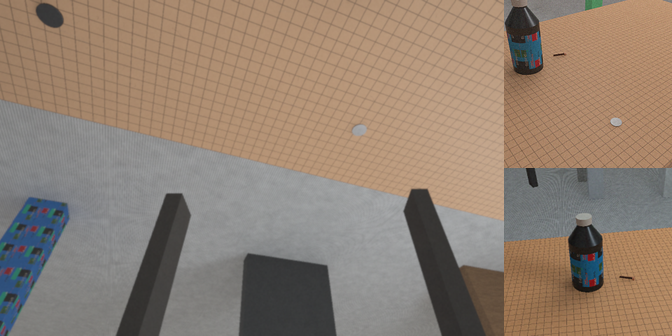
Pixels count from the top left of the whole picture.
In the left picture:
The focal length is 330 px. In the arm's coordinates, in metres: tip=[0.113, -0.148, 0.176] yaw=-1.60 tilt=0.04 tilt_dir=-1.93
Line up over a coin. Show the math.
Coin: pixel (359, 129)
Going straight down, the gripper lands at: (283, 2)
Gap right in the image ~ 0.098 m
Gap up in the image ~ -0.168 m
Image right, in the arm's axes = (cos(yaw), sin(yaw)) = (cos(-1.60), sin(-1.60)) = (-0.029, -1.000)
Image up, in the arm's axes = (-sin(yaw), cos(yaw)) = (1.000, -0.029)
Move = gap right * image right + gap up * image up = 0.098 * (-0.029, -1.000) + (-0.168) * (1.000, -0.029) = (-0.171, -0.093) m
Target = tip + move = (0.113, -0.148) + (-0.171, -0.093) = (-0.058, -0.241) m
Distance to move = sqrt((-0.171)**2 + (-0.093)**2) = 0.195 m
Lined up before the move (within 0.02 m)? 0.195 >= 0.02, so no
